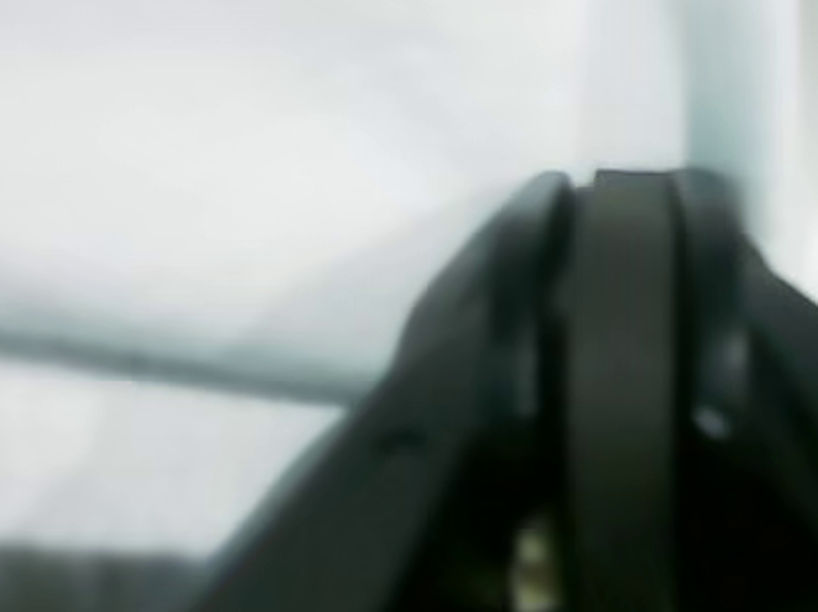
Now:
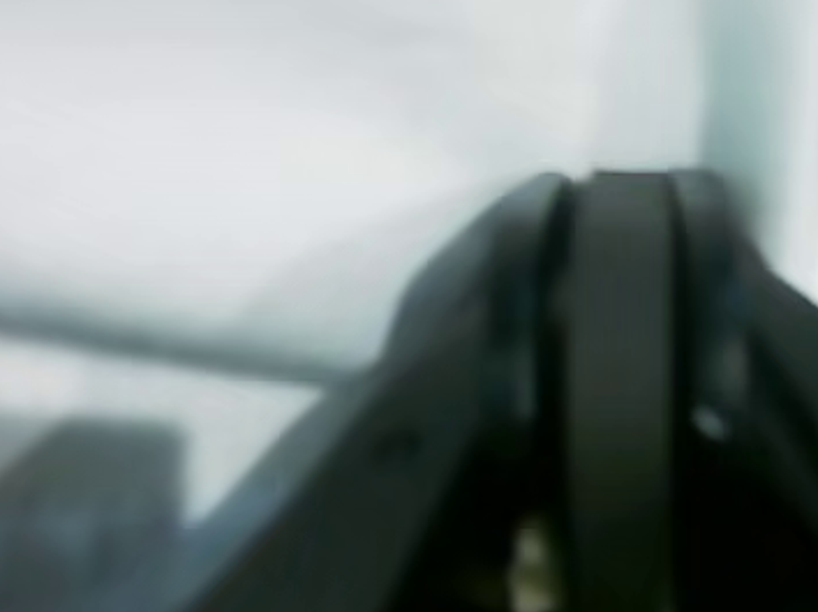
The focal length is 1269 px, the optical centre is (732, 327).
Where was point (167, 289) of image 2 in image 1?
moved
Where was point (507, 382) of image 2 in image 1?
on the gripper
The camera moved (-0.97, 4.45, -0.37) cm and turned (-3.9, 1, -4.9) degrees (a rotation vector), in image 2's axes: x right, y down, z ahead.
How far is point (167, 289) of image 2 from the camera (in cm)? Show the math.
In image 1: it moved, so can't triangulate
Depth: about 11.5 cm
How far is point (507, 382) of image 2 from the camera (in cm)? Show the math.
In image 1: it moves with the camera, so can't triangulate
Depth: about 9.1 cm
